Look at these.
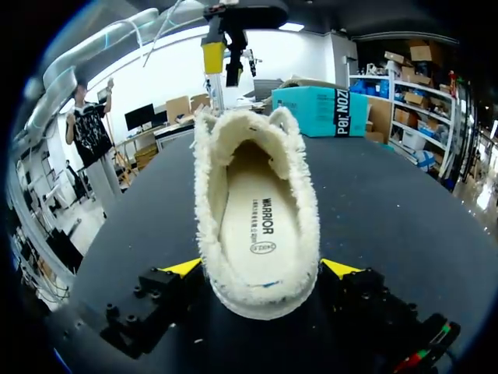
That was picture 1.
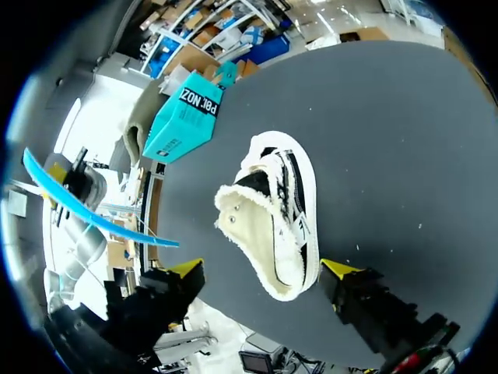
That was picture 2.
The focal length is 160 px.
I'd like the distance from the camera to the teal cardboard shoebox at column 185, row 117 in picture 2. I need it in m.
The teal cardboard shoebox at column 185, row 117 in picture 2 appears at a camera distance of 0.380 m.
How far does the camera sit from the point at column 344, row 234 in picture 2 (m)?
Looking through the camera, the point at column 344, row 234 in picture 2 is about 0.200 m away.
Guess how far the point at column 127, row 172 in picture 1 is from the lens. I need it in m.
From where the picture was taken, the point at column 127, row 172 in picture 1 is about 2.071 m away.
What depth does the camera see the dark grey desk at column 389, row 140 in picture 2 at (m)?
The image puts the dark grey desk at column 389, row 140 in picture 2 at a depth of 0.172 m.
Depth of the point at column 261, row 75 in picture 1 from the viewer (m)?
The camera sees the point at column 261, row 75 in picture 1 at a depth of 2.556 m.
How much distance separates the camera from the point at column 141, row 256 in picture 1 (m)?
The point at column 141, row 256 in picture 1 is at a depth of 0.133 m.
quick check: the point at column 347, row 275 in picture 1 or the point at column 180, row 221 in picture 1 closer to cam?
Looking at the point at column 347, row 275 in picture 1 and the point at column 180, row 221 in picture 1, the camera sits closer to the point at column 347, row 275 in picture 1.
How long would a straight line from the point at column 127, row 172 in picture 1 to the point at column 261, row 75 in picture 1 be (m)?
Measured in 3D, the distance from the point at column 127, row 172 in picture 1 to the point at column 261, row 75 in picture 1 is 3.075 m.
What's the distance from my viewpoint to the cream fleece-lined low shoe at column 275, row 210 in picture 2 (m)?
The cream fleece-lined low shoe at column 275, row 210 in picture 2 appears at a camera distance of 0.155 m.
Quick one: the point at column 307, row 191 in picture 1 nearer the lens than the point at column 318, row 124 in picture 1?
yes
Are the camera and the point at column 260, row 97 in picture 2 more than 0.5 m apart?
no
